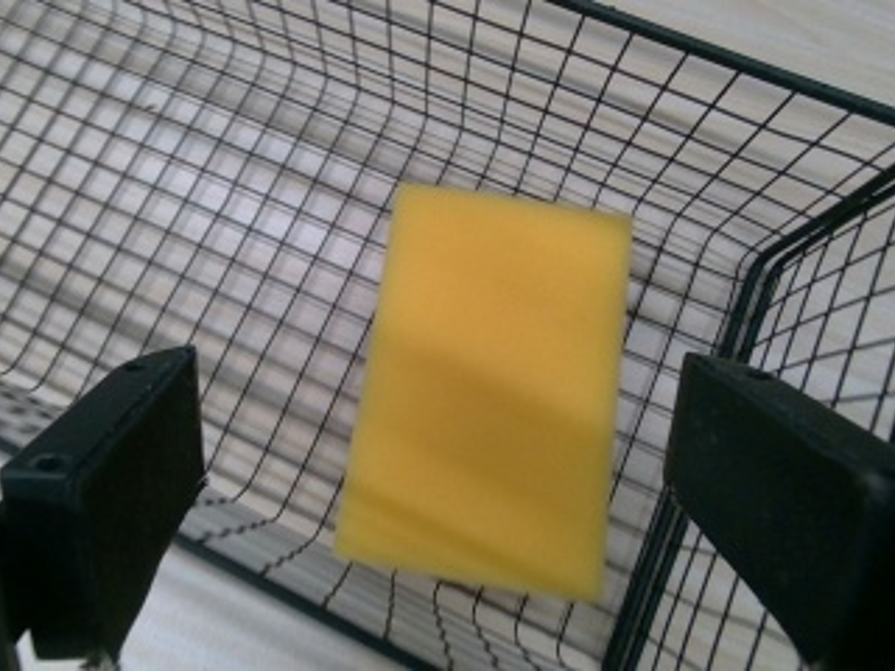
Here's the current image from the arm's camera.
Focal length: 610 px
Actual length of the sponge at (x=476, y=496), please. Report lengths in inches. around 4.1 in
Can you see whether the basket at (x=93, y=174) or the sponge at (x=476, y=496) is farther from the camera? the basket
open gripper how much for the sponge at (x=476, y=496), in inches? around 2.6 in
